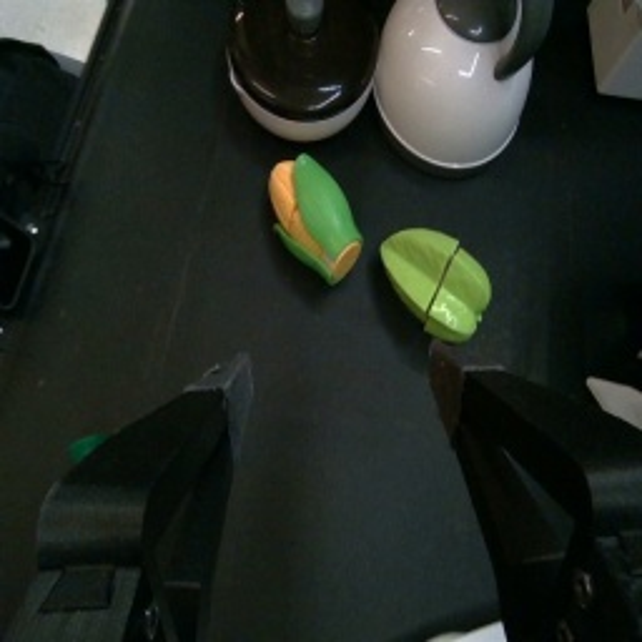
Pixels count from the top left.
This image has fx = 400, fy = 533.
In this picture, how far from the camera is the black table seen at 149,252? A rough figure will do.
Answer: Around 0.28 metres
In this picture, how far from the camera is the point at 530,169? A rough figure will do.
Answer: Around 0.33 metres
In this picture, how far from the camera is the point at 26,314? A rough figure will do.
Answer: Around 0.26 metres
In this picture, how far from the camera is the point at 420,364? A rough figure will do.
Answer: Around 0.28 metres
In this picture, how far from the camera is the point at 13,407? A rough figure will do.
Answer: Around 0.25 metres
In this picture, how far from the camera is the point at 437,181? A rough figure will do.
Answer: Around 0.32 metres
